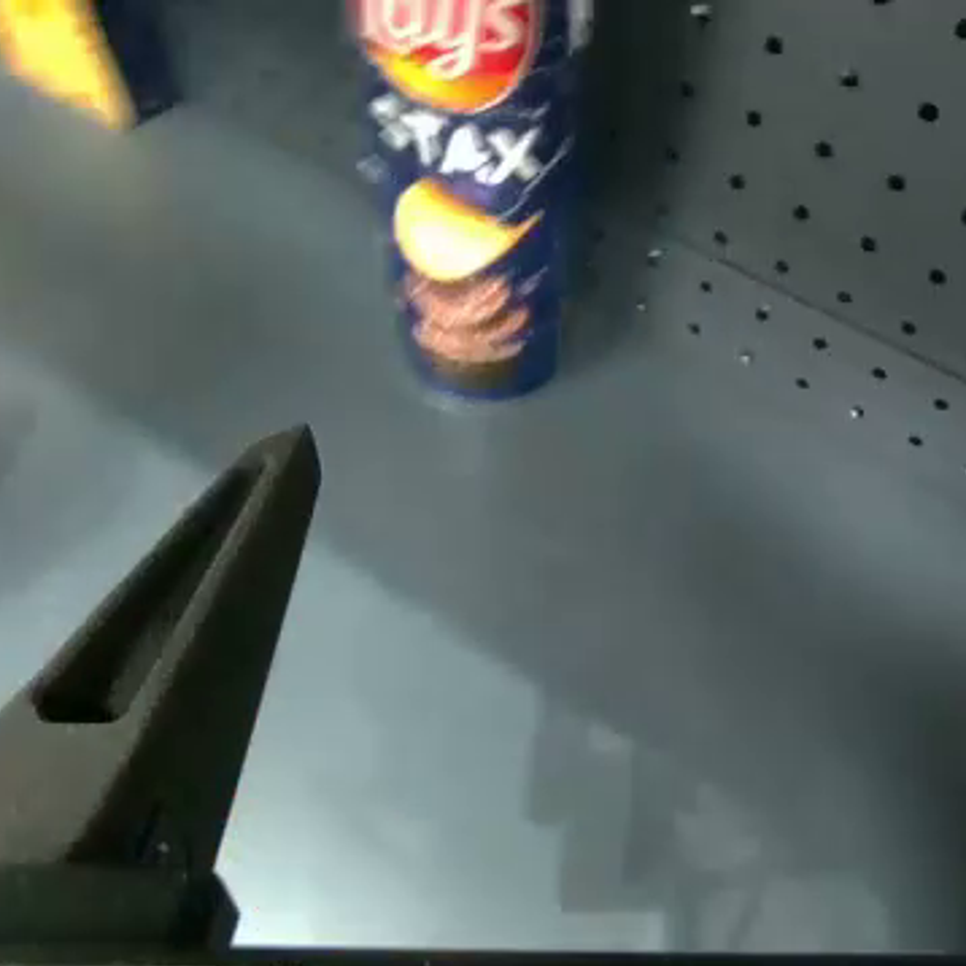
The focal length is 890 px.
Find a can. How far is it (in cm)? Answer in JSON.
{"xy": [476, 58], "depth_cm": 22.9}
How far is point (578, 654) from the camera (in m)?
0.317
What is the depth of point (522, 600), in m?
0.327
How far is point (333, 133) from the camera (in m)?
0.417
